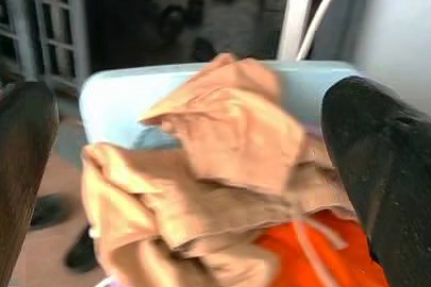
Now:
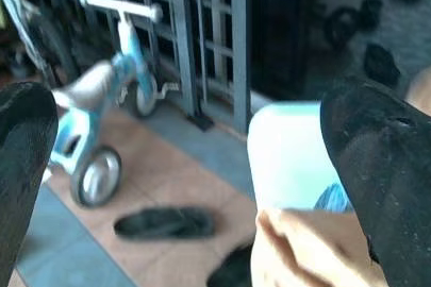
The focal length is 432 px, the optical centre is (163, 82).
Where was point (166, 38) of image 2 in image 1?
[6, 36]
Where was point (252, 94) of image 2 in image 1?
hidden
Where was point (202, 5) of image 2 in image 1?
[40, 3]
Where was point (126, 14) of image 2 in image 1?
out of view
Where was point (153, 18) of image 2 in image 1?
out of view
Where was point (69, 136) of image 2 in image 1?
out of view
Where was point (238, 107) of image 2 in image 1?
hidden
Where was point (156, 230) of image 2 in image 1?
hidden
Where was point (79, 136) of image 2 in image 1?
out of view
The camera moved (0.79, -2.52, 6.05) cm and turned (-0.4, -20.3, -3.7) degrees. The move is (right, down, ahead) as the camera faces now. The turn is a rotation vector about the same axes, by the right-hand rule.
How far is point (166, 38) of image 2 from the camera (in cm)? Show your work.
In image 1: (6, 36)
Lens distortion: small
With the camera's turn undone = (6, 36) rotated by (0.4, 20.3, 3.7) degrees = (168, 31)
Disparity in y = 31 − 38 = -7 px, too small to triangulate
Depth ≈ 143.3 cm
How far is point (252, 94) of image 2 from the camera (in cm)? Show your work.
In image 1: hidden, so can't triangulate
Depth ≈ 139.3 cm
